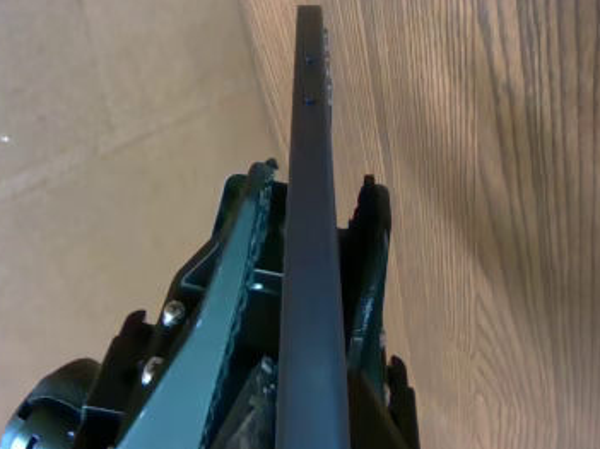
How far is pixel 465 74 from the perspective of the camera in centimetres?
32.2

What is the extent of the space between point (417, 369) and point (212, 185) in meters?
0.293

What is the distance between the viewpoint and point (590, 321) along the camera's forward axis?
1.156 ft

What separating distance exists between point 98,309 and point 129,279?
4.0 cm

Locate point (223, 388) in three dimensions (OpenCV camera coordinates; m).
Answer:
(-0.018, 0.039, 0.137)

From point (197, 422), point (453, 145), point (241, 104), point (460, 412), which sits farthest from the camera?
point (460, 412)

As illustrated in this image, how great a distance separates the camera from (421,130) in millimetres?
383

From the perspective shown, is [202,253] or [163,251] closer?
[202,253]

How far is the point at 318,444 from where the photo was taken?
0.067 meters

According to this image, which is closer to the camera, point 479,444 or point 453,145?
point 453,145

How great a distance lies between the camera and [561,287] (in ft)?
1.171

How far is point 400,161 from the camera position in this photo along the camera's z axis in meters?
0.422

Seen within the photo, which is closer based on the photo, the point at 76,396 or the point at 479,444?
the point at 76,396

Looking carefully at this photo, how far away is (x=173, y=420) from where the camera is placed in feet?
0.454

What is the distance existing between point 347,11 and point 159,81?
0.187 metres

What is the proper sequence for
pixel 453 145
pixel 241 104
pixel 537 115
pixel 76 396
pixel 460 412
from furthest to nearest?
pixel 460 412
pixel 241 104
pixel 453 145
pixel 537 115
pixel 76 396

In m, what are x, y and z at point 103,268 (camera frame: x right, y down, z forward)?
(-0.182, 0.041, 0.528)

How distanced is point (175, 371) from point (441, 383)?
49.0 centimetres

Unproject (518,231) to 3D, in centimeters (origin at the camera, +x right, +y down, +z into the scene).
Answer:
(14.4, 0.4, 35.9)

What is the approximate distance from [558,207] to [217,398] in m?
0.257

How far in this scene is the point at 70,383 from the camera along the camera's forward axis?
0.245 metres

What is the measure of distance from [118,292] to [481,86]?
15.47 inches

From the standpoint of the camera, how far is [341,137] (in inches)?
18.58
